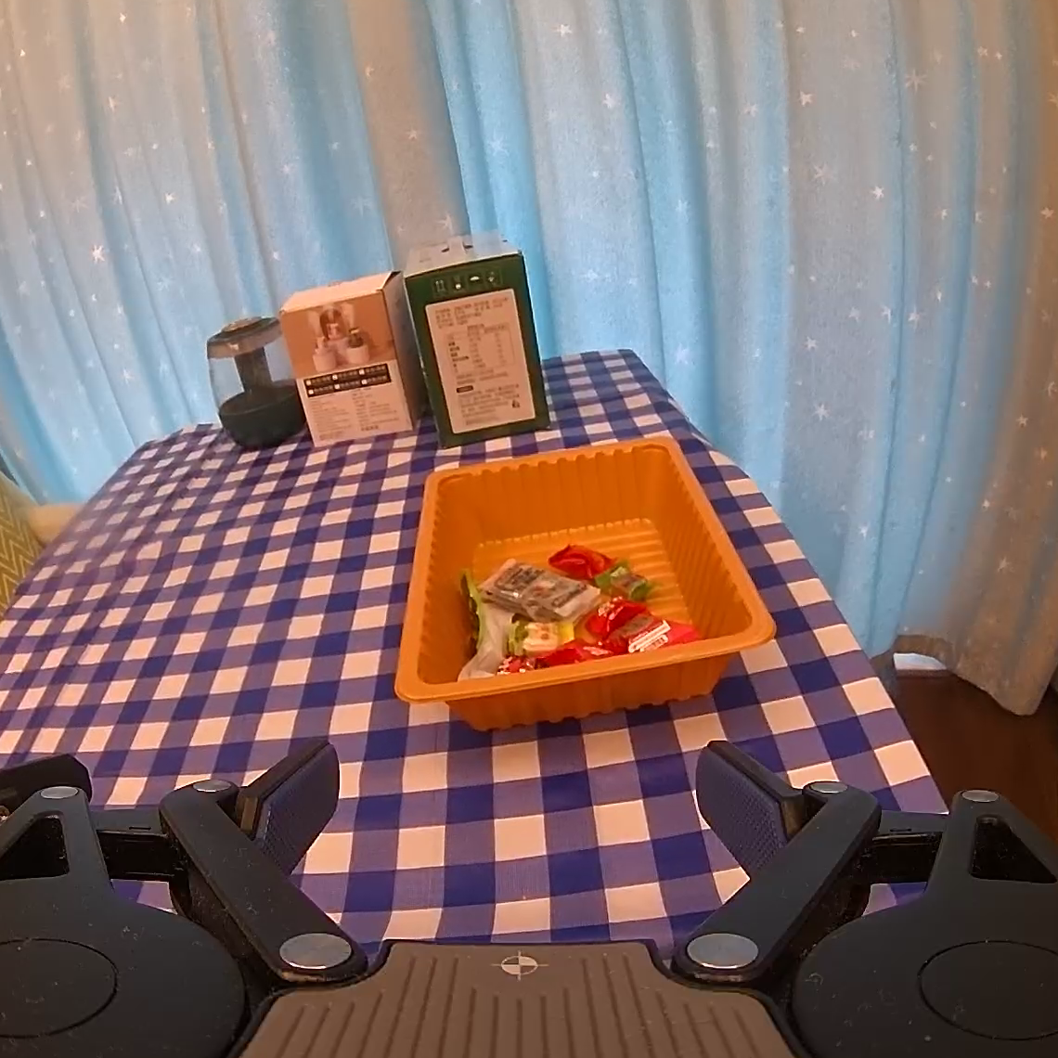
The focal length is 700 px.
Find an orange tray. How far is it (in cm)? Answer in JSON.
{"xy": [630, 501], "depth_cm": 60.1}
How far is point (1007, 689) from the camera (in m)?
1.190
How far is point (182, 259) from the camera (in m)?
1.056
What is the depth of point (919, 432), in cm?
99.4
